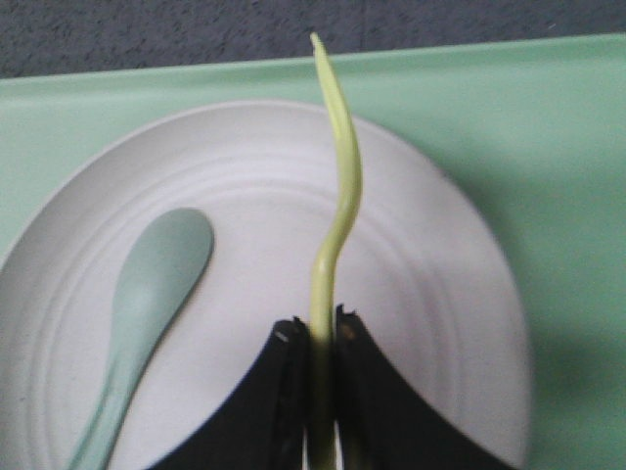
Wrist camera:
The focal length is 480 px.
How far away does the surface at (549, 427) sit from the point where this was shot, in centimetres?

19.0 cm.

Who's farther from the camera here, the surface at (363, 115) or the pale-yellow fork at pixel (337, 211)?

The surface at (363, 115).

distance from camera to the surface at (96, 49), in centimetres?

27.1 cm.

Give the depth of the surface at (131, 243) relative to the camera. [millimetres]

223 mm.

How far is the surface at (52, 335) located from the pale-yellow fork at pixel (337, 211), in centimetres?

16.4 cm.

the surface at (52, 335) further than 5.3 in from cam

Yes.

